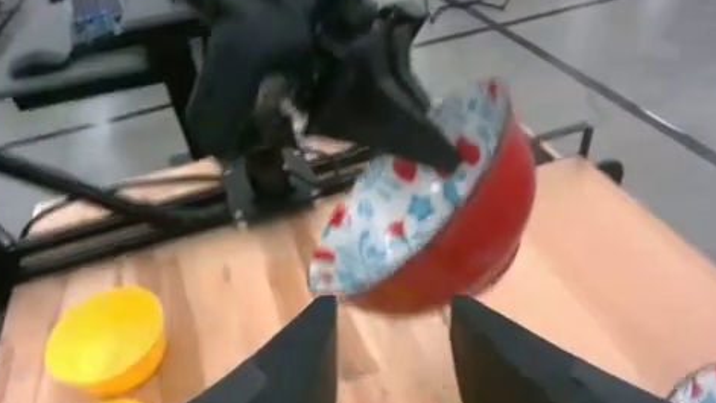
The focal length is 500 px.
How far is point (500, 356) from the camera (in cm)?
7.8
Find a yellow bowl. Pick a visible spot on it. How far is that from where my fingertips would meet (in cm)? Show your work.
Where the fingertips would meet: pixel (395, 313), depth ≈ 10.9 cm
Yellow bowl: pixel (107, 341), depth ≈ 51.4 cm
Forward = object depth - fingertip depth = 51.4 - 10.9 = 40.5 cm
Right of the fingertips ≈ -26.2 cm
Down from the fingertips ≈ 9.9 cm
Straight-line distance = sqrt(forward^2 + right^2 + down^2) = sqrt(40.5^2 + (-26.2)^2 + 9.9^2) = 49.2 cm
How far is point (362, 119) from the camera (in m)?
0.25
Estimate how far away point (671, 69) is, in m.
2.49
